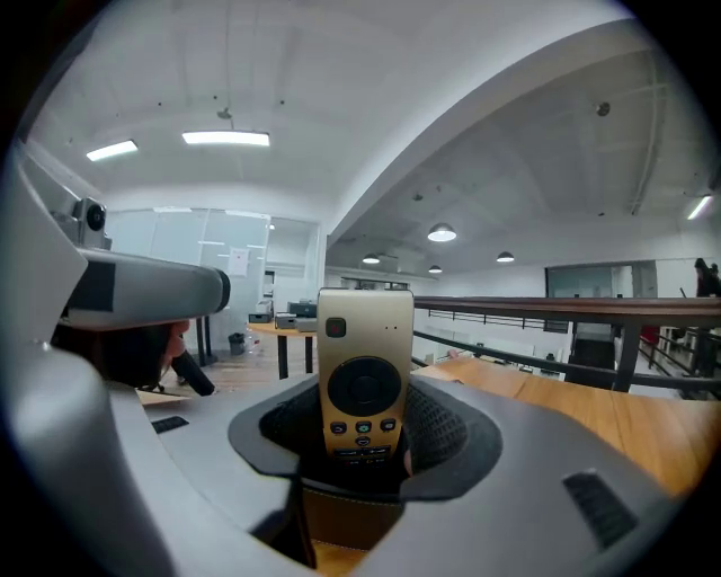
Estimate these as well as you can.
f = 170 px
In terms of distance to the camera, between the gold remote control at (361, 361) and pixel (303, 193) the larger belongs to pixel (303, 193).
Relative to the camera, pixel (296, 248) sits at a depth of 4.37 metres.
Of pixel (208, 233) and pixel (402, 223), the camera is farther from pixel (402, 223).
